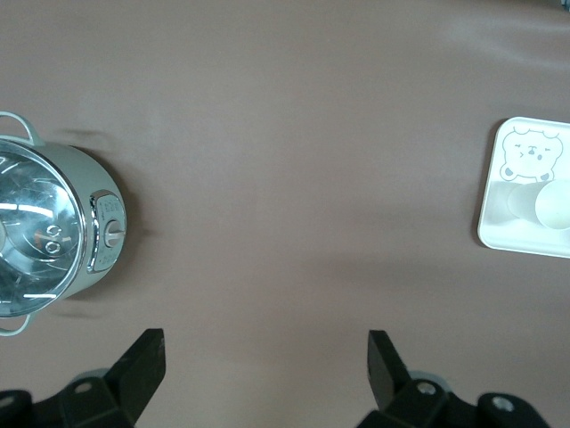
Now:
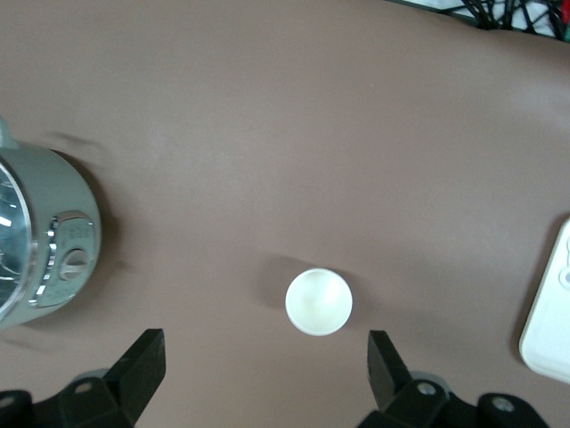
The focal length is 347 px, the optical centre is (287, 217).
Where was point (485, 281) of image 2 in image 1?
[445, 186]
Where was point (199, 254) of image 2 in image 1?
[210, 210]
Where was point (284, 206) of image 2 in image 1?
[274, 156]
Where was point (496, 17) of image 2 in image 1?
out of view
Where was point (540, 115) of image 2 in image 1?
[468, 43]
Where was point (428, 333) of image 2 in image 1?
[408, 237]
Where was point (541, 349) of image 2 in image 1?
[495, 233]
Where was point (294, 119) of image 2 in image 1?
[268, 81]
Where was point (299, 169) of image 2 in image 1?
[281, 123]
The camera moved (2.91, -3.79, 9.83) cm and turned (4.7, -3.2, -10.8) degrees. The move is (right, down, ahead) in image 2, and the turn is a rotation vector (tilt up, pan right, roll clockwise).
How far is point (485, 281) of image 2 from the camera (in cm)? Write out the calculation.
In image 1: (445, 186)
Lens distortion: small
Corrected for the turn = (445, 186) rotated by (-4.7, 3.2, 10.8) degrees = (469, 247)
Shift in y = 247 - 281 = -34 px
Pixels from centre = 247 - 217 = 30 px
Depth = (focal length × move down - pixels from centre × move ahead) / shift = (347 × (-3.79) - 30 × 9.83) / (-34) = (-1315.13 - 294.9) / (-34) = -1610.03 / (-34) = 47.4 cm
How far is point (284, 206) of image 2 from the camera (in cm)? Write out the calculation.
In image 1: (274, 156)
Lens distortion: small
Corrected for the turn = (274, 156) rotated by (-4.7, 3.2, 10.8) degrees = (302, 185)
Shift in y = 185 - 206 = -21 px
Pixels from centre = 185 - 217 = -32 px
Depth = (focal length × move down - pixels from centre × move ahead) / shift = (347 × (-3.79) - (-32) × 9.83) / (-21) = (-1315.13 - (-314.56)) / (-21) = -1000.57 / (-21) = 47.6 cm
